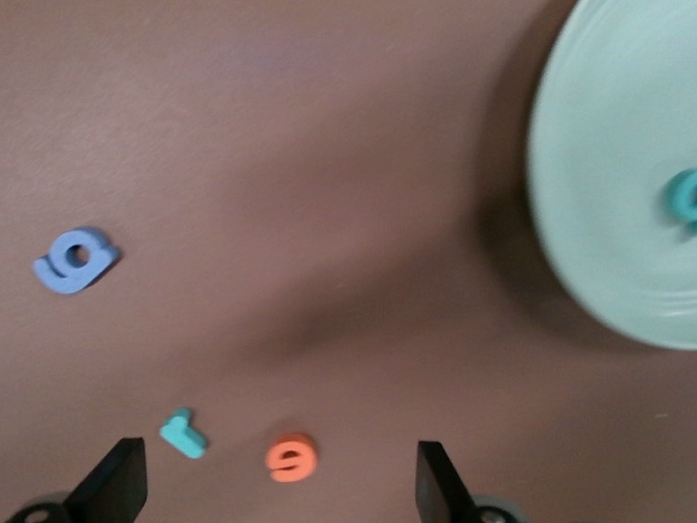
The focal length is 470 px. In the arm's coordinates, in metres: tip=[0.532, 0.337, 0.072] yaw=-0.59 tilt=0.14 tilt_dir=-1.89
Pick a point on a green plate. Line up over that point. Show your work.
Green plate: pixel (613, 133)
Spot straight below the gripper: (287, 360)
Offset right in the image ≈ 0.152 m
Offset up in the image ≈ 0.110 m
Image right, in the arm's axes = (cos(yaw), sin(yaw)) = (cos(-0.59), sin(-0.59)) = (0.831, -0.556)
Image up, in the arm's axes = (-sin(yaw), cos(yaw)) = (0.556, 0.831)
Move = offset right * image right + offset up * image up = 0.152 * (0.831, -0.556) + 0.110 * (0.556, 0.831) = (0.187, 0.007) m
Goal = tip + move = (0.532, 0.337) + (0.187, 0.007) = (0.719, 0.344) m
Length of the move = sqrt(0.187^2 + 0.007^2) = 0.187 m
Already lined up (within 0.02 m)? 0.187 >= 0.02, so no
